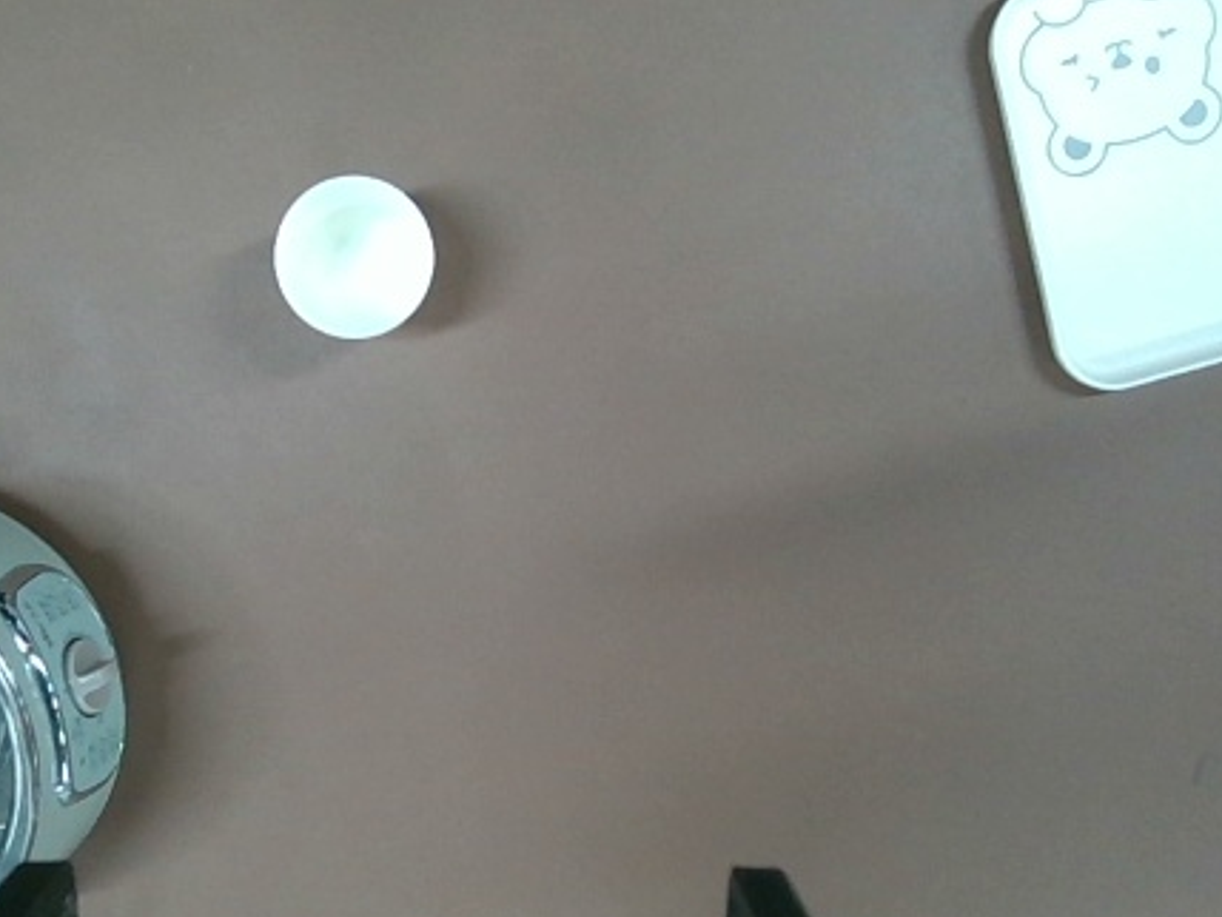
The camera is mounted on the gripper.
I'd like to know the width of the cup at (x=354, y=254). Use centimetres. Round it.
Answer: 8
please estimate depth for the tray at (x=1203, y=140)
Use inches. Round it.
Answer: 23
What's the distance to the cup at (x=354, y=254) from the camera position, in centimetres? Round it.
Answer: 57
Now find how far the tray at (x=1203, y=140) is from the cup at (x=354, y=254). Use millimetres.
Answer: 457
